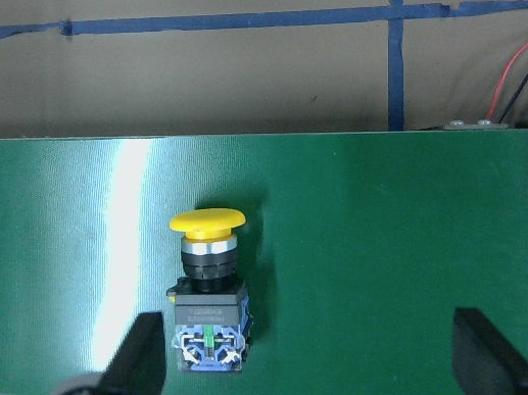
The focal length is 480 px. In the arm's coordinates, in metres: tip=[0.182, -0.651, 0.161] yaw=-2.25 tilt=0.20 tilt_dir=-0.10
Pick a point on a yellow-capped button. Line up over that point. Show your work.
Yellow-capped button: at (212, 224)
Going straight down, the gripper lands at: (313, 267)
Error right in the image ≈ -0.048 m
Error up in the image ≈ 0.026 m
Image right, in the arm's axes = (cos(yaw), sin(yaw)) = (cos(-2.25), sin(-2.25)) = (-0.628, -0.778)
Image up, in the arm's axes = (-sin(yaw), cos(yaw)) = (0.778, -0.628)
Move = error right * image right + error up * image up = -0.048 * (-0.628, -0.778) + 0.026 * (0.778, -0.628) = (0.050, 0.021) m
Target = tip + move = (0.182, -0.651) + (0.050, 0.021) = (0.232, -0.630) m
Length of the move = sqrt(0.050^2 + 0.021^2) = 0.054 m
Lined up before the move (within 0.02 m)? 0.054 >= 0.02, so no
